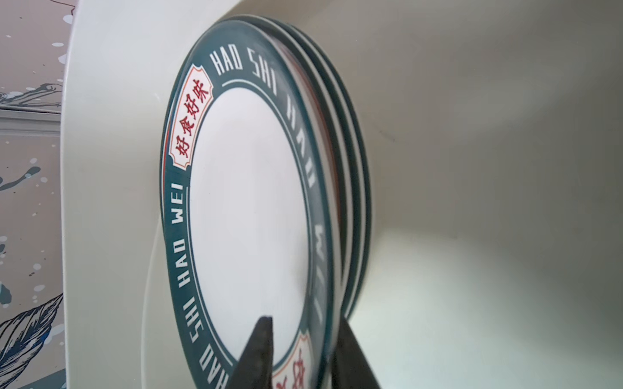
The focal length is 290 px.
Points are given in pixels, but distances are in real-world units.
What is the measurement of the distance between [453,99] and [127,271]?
0.756 ft

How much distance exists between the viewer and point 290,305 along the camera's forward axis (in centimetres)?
12.5

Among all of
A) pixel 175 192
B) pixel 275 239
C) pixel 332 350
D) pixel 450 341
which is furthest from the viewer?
pixel 175 192

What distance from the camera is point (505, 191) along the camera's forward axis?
0.312ft

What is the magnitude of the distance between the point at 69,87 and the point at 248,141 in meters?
0.134

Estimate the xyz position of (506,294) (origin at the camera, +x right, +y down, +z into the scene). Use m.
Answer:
(0.062, 0.029, 0.099)

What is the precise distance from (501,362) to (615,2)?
10.2cm

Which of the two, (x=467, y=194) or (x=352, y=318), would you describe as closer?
(x=467, y=194)

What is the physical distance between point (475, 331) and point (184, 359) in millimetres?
209

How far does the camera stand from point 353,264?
10.1 centimetres

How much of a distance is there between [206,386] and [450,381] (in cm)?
12.6

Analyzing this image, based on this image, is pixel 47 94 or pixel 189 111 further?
pixel 47 94

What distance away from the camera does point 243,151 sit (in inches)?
5.79

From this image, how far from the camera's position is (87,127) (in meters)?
0.193

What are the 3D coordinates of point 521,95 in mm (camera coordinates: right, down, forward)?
(64, -29, 88)

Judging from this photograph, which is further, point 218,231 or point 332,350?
point 218,231

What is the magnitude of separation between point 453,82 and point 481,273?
6.2 centimetres

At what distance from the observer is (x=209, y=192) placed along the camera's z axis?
0.182 meters

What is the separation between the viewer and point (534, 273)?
0.305 feet

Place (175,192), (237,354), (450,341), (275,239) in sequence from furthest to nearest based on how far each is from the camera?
(175,192) → (237,354) → (275,239) → (450,341)

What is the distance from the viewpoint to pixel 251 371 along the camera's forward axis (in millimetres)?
74

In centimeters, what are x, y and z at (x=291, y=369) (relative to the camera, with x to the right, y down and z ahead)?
(-0.7, 5.3, 10.0)

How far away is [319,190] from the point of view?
8.7 centimetres
